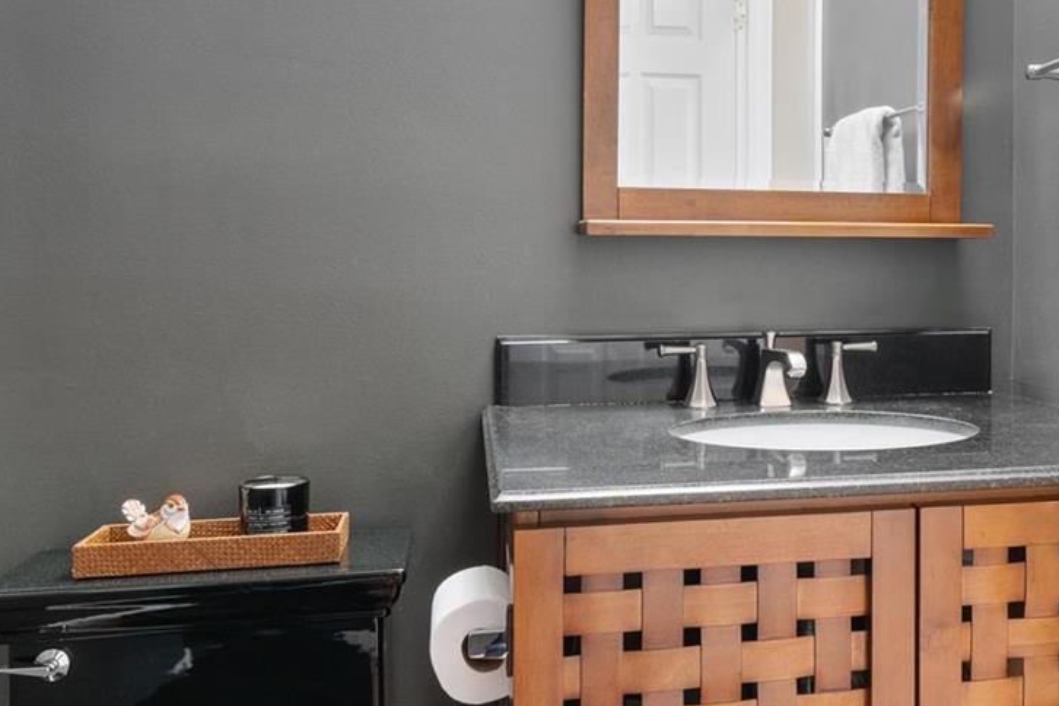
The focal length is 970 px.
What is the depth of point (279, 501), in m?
1.163
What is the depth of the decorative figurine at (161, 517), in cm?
117.5
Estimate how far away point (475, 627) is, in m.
0.927
